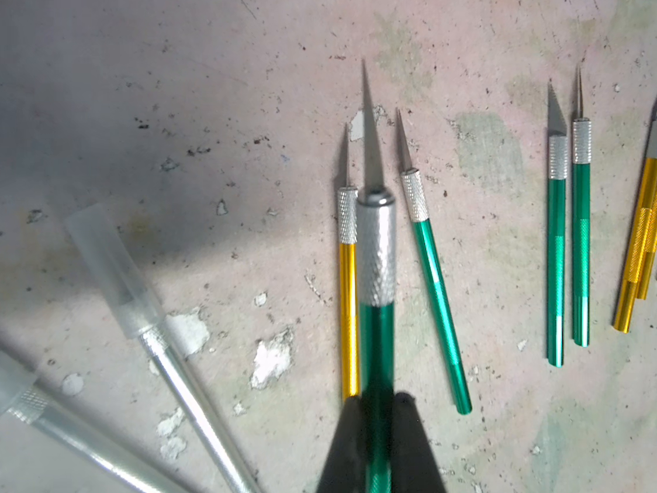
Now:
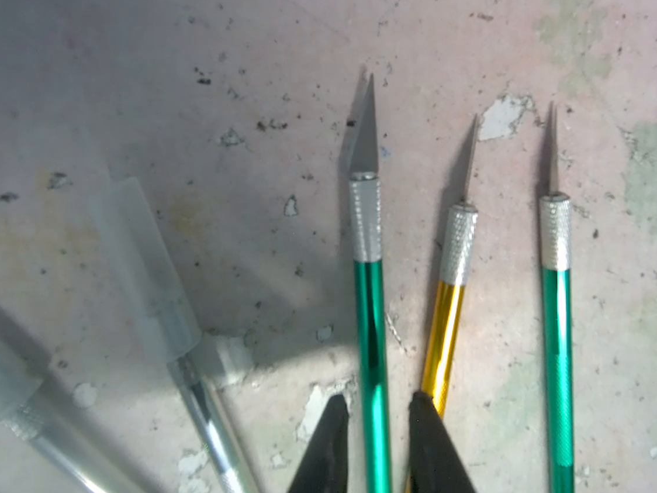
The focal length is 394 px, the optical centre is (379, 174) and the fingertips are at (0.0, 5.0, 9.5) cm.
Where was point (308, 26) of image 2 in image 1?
[216, 78]
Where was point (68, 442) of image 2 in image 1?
[65, 421]
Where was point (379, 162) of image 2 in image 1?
[282, 166]
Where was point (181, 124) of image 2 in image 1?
[129, 160]
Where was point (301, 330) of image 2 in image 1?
[242, 300]
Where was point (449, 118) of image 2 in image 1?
[327, 128]
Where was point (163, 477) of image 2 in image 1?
[146, 441]
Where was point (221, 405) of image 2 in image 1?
[188, 370]
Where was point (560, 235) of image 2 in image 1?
[417, 197]
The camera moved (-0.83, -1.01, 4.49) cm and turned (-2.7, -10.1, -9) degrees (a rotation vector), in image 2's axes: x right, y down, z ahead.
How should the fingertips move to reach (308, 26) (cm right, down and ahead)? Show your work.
Same point in image 1: (216, 78)
Lens distortion: small
With the camera's turn undone = (216, 78) rotated by (2.7, 10.1, 9) degrees = (308, 45)
Parallax in y = 45 - 26 = 19 px
Pixels from centre = 45 - 174 = -129 px
Depth = (focal length * move down - pixels from centre * move ahead) / parallax = (394 * (-1.01) - (-129) * 4.49) / 19 = (-397.94 - (-579.21)) / 19 = 181.27 / 19 = 9.5 cm
Right of the camera: about -1.7 cm
Down from the camera: about -3.3 cm
Offset = (right, down, depth) - fingertips = (-1.7, -3.3, 9.5) - (0.0, 5.0, 9.5) = (-1.7, -8.3, 0.0) cm
If I closed now, would that point be between the fingertips? no
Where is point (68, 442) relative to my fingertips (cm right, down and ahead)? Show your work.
Same point in image 1: (65, 421)
Lens distortion: small
With the camera's turn undone = (65, 421) rotated by (2.7, 10.1, 9) degrees = (144, 330)
Parallax in y = 330 - 442 = -112 px
Pixels from centre = 330 - 174 = 156 px
Depth = (focal length * move down - pixels from centre * move ahead) / parallax = (394 * (-1.01) - 156 * 4.49) / (-112) = (-397.94 - 700.44) / (-112) = -1098.38 / (-112) = 9.8 cm
Right of the camera: about -7.8 cm
Down from the camera: about 6.3 cm
Offset = (right, down, depth) - fingertips = (-7.8, 6.3, 9.8) - (0.0, 5.0, 9.5) = (-7.8, 1.3, 0.3) cm
If I closed now, would that point be between the fingertips? no
